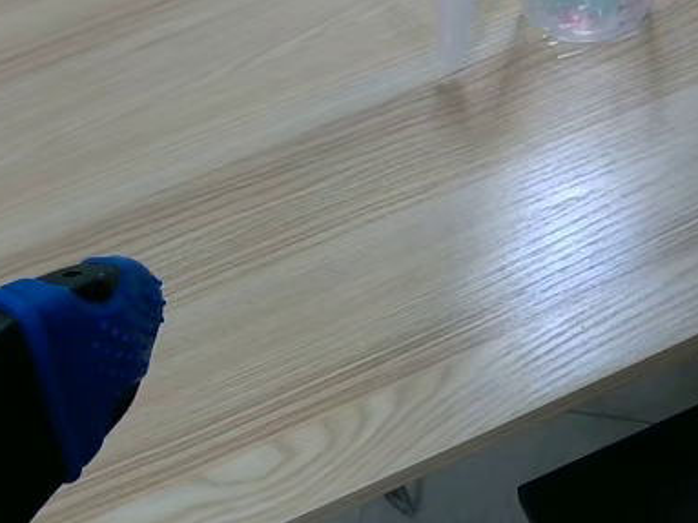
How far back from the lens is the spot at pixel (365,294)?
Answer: 0.334 metres
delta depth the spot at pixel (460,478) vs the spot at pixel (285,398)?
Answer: 0.667 metres
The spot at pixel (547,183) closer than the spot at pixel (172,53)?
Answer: Yes
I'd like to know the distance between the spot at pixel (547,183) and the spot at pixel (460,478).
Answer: 0.720 metres
